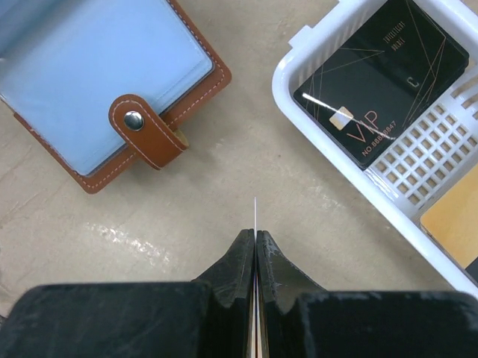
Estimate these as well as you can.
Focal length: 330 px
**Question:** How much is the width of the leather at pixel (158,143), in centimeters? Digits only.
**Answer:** 2.0

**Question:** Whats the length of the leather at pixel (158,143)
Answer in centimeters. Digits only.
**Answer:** 3.8

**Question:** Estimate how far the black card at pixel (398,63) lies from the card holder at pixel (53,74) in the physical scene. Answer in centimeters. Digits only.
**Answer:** 17.6

